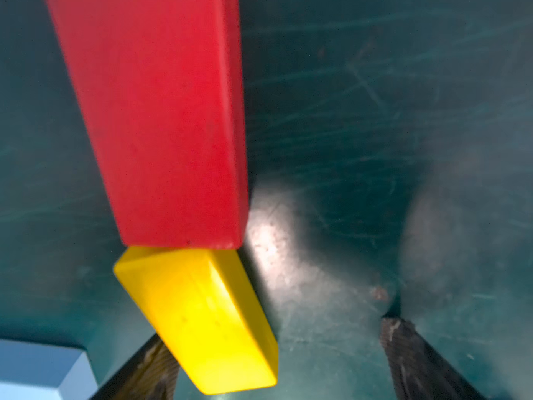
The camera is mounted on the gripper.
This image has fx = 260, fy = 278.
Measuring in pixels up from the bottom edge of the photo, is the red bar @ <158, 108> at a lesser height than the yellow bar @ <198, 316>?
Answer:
No
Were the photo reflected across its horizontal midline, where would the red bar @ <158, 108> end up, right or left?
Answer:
Left
